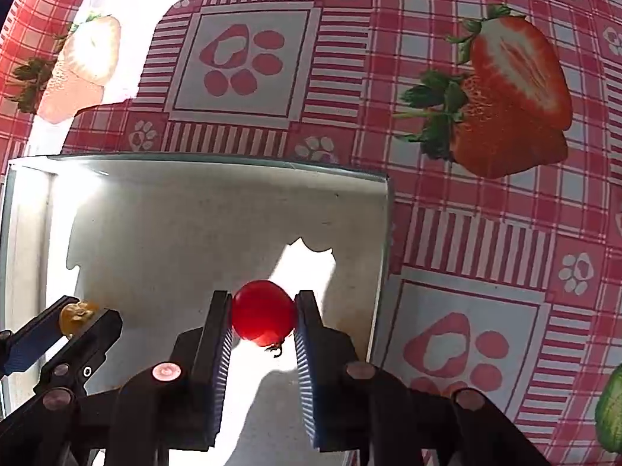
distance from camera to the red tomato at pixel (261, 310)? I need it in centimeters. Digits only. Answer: 10.7
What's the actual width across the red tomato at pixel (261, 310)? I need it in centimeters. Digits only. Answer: 2.1
